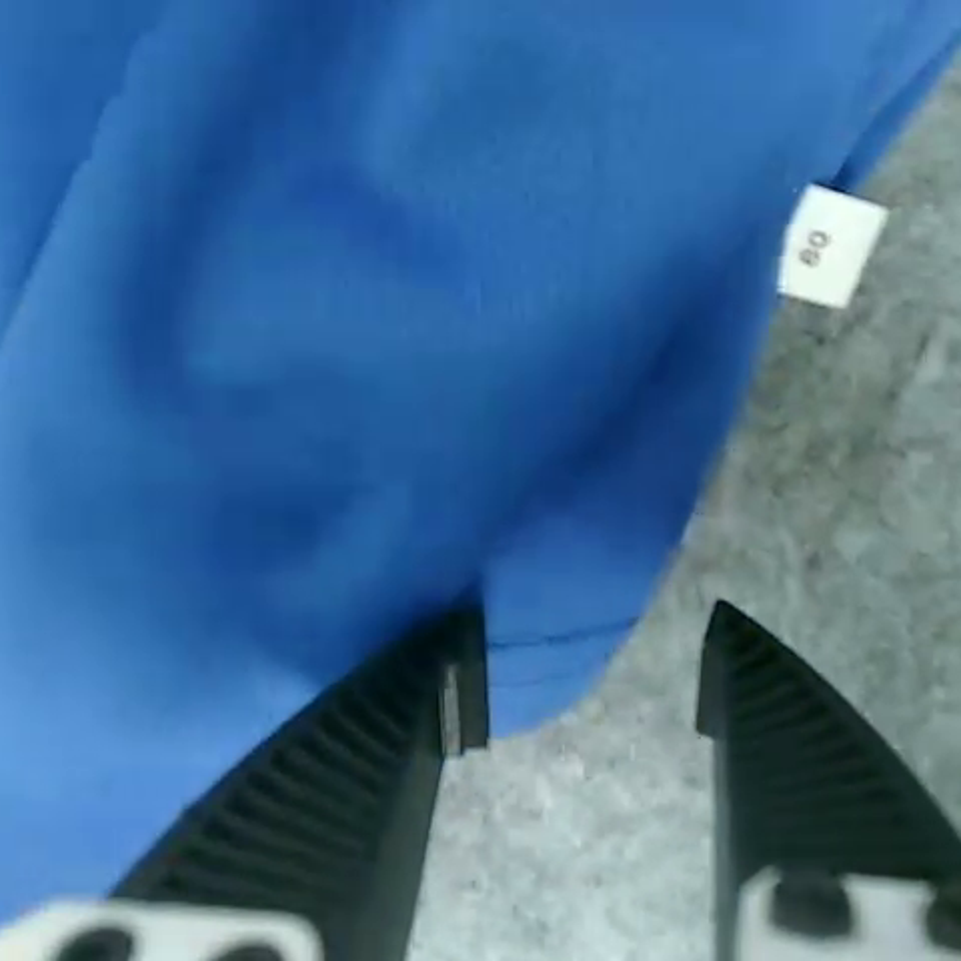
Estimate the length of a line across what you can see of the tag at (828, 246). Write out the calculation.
Physical size ~ 1.6 cm
Opposite edges: (808, 300), (847, 196)
Apparent size = sqrt((847 - 808)**2 + (300 - 196)**2) = 111 px
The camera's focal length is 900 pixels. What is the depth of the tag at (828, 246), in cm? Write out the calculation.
Distance from the camera = focal length * physical size / apparent size = 900 * 1.6 / 111 = 13.0 cm
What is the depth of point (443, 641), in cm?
12.6
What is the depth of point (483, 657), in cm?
12.7
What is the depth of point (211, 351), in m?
0.125
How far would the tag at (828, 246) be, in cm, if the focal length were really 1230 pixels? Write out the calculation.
Distance from the camera = focal length * physical size / apparent size = 1230 * 1.6 / 111 = 17.7 cm
